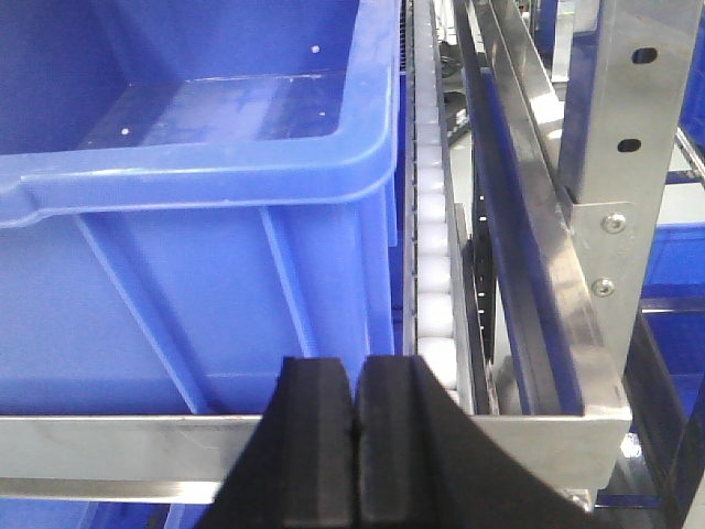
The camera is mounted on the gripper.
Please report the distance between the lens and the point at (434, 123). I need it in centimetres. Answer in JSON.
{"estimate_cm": 53.3}
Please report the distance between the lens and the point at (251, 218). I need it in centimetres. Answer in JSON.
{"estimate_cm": 19.6}
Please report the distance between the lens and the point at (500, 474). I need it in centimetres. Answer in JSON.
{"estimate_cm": 7.3}
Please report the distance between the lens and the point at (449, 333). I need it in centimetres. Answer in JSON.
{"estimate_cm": 32.7}
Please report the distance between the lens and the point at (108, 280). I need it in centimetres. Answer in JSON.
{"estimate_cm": 22.3}
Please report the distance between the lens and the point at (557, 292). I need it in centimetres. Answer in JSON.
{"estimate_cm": 30.6}
